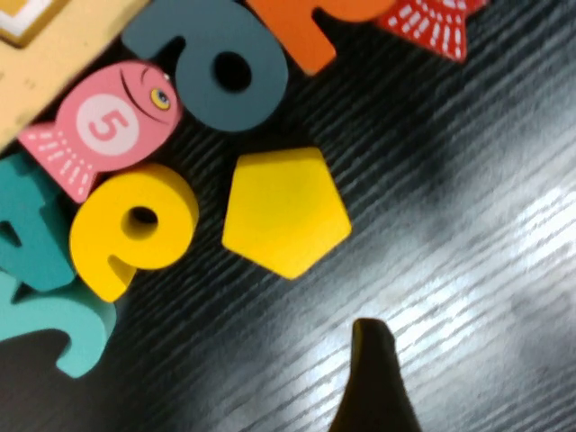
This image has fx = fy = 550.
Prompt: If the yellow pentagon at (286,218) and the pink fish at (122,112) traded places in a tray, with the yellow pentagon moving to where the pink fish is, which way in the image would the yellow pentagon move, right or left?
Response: Left

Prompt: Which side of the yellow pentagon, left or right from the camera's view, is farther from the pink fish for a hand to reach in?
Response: Right

